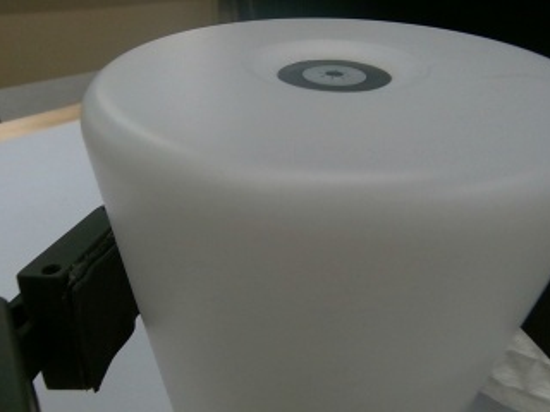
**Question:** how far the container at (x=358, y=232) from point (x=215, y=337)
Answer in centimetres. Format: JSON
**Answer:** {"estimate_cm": 3.1}

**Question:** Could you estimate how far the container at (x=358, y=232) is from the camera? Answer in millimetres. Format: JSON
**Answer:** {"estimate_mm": 46}

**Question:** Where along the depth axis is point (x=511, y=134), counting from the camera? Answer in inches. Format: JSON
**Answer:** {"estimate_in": 2.1}

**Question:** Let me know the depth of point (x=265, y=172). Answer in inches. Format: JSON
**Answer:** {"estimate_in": 1.8}

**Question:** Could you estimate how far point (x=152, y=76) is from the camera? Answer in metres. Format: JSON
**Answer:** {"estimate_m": 0.065}

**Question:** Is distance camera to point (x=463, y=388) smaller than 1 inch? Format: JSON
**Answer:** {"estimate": false}

